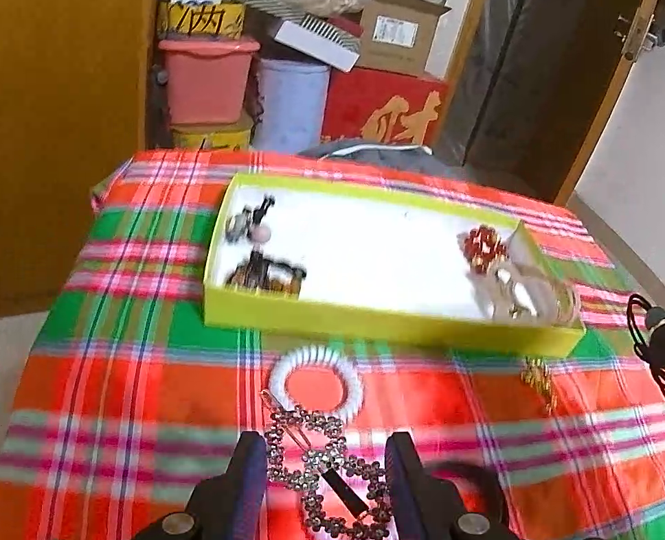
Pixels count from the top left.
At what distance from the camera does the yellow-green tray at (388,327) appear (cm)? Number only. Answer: 26.7
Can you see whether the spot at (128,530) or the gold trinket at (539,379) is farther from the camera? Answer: gold trinket at (539,379)
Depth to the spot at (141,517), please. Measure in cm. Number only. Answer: 15.7
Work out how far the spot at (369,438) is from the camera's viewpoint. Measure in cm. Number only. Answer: 21.8
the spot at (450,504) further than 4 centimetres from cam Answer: yes
